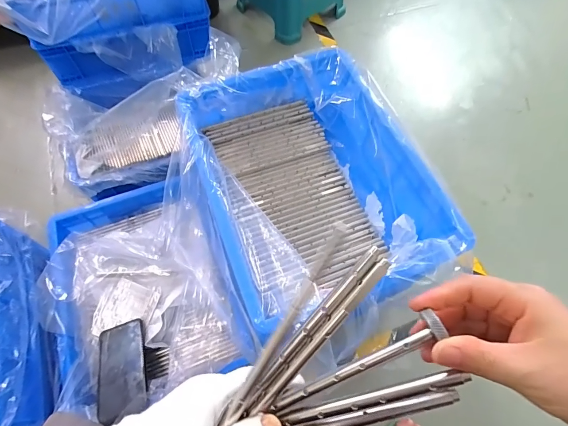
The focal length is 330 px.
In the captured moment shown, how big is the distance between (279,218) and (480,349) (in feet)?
1.237

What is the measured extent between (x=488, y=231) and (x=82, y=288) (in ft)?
2.938

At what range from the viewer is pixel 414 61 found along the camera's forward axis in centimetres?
111.4

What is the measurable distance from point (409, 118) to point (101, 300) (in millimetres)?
892

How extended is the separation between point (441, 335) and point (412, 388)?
0.039 metres

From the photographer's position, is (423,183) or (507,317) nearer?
(507,317)

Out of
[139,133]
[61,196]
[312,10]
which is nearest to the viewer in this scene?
[139,133]

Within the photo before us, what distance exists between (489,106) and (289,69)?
729 mm

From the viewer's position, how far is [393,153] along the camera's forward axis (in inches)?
20.64

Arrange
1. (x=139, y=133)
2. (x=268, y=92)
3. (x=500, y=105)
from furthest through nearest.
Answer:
(x=500, y=105), (x=139, y=133), (x=268, y=92)

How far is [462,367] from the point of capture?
0.196 m

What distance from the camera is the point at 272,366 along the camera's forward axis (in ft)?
0.730

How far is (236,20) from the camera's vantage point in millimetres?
1192

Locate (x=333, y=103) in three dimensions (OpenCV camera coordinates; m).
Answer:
(0.086, -0.191, 0.580)

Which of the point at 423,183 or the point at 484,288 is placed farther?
the point at 423,183

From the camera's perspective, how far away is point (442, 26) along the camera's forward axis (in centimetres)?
117.3

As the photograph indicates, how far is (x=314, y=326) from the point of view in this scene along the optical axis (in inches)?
8.84

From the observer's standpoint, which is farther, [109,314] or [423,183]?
[109,314]

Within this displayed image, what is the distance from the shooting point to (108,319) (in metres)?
0.626

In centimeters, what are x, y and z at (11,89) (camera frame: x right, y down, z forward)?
(-82.7, -37.4, 101.0)

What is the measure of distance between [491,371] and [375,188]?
0.408 m

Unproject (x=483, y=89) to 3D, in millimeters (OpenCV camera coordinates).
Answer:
(626, -388, 1045)

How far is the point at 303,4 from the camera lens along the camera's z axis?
106.4cm
